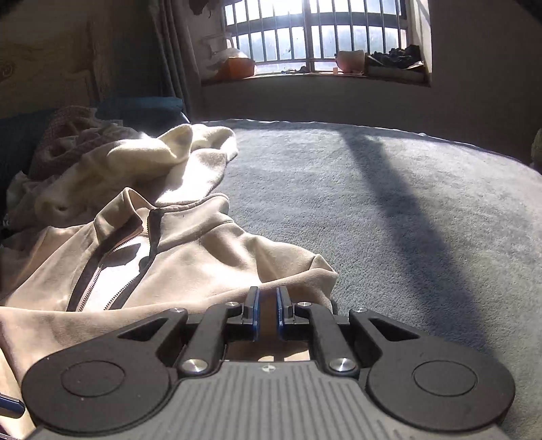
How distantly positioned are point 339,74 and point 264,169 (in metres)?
1.19

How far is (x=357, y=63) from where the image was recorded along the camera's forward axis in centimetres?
134.5

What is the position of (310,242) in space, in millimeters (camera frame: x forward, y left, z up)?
(269, -44, -10)

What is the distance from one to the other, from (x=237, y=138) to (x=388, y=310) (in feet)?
1.89

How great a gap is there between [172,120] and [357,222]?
845mm

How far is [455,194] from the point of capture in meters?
0.32

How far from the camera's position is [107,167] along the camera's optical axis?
0.40 m

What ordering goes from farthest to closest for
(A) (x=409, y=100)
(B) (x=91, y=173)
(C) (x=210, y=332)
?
1. (A) (x=409, y=100)
2. (B) (x=91, y=173)
3. (C) (x=210, y=332)

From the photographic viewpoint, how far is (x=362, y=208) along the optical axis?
312mm

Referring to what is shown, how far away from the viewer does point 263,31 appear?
5.539ft

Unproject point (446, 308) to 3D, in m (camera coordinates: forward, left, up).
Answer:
(0.175, -0.155, -0.066)

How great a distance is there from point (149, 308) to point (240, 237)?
12.4 cm

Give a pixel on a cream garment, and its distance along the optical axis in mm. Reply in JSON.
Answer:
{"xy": [142, 166], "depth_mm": 434}

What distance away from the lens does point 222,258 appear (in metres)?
0.25

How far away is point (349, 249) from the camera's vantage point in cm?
25.3

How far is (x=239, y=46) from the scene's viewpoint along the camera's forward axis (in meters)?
1.83

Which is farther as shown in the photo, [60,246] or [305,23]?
[305,23]

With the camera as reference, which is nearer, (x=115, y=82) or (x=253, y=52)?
(x=115, y=82)
